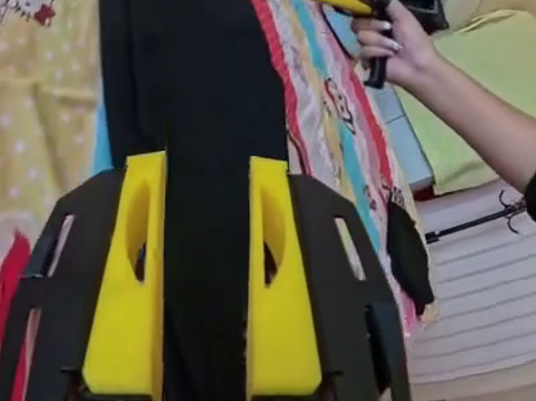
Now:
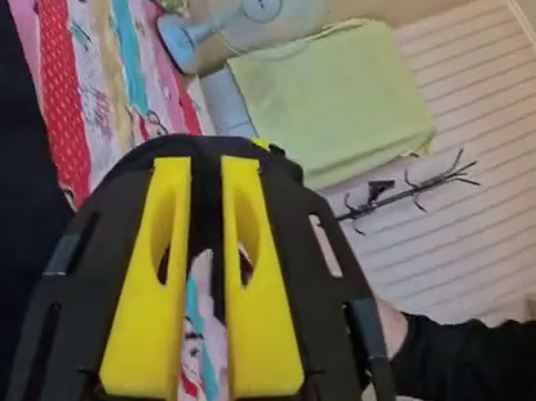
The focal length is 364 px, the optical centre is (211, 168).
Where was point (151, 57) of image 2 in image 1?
[324, 35]
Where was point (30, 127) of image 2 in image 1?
[260, 45]
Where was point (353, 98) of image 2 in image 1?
[506, 91]
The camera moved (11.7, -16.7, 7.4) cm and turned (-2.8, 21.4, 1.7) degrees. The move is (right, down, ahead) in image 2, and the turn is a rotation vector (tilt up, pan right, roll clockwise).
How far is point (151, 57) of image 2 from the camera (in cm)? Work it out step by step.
Match in image 1: (324, 35)
Lens distortion: too large to triangulate
Depth by eye ~ 113.6 cm
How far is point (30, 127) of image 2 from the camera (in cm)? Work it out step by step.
Match in image 1: (260, 45)
Lens distortion: too large to triangulate
Depth by eye ~ 47.5 cm
